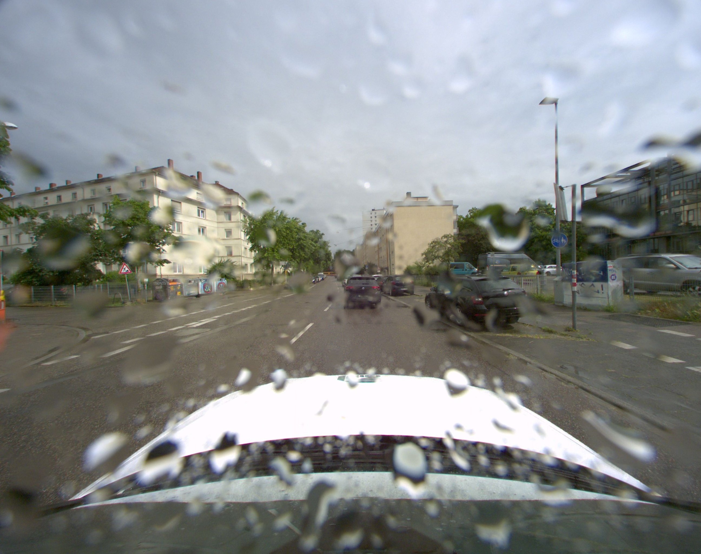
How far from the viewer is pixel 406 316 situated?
9707 mm

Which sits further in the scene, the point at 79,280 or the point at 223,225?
the point at 223,225

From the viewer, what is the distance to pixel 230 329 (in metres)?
7.90

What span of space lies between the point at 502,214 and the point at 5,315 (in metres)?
85.9

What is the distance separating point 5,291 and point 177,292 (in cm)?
1000

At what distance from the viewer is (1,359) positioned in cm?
547

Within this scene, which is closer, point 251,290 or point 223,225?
point 251,290

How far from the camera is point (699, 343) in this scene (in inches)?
192

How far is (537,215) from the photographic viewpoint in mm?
53817

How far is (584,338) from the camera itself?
18.5ft

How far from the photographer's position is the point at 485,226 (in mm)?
54532

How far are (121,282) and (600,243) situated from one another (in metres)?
74.3

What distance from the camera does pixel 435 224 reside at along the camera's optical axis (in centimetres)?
5388

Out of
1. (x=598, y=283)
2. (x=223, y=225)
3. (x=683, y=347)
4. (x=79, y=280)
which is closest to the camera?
(x=683, y=347)

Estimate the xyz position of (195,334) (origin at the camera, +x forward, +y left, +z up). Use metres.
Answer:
(7.22, 4.40, -1.61)

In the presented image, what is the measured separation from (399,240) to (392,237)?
91.8 inches

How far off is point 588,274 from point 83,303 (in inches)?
1246

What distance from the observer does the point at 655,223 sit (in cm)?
3922

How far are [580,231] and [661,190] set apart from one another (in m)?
10.9

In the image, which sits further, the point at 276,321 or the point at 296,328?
the point at 276,321

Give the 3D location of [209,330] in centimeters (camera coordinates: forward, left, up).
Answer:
(764, 425, -158)

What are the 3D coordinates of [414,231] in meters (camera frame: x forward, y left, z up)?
(53.81, -12.18, 8.88)

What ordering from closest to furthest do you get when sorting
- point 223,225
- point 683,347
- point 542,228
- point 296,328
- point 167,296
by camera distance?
point 683,347 < point 296,328 < point 167,296 < point 223,225 < point 542,228
